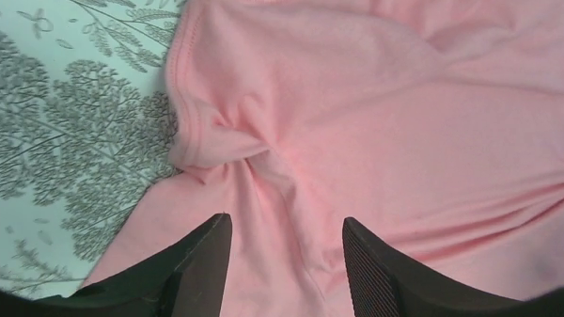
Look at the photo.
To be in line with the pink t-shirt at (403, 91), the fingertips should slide 8.7 centimeters to the right.
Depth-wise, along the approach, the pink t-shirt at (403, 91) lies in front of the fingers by 14.4 centimeters.
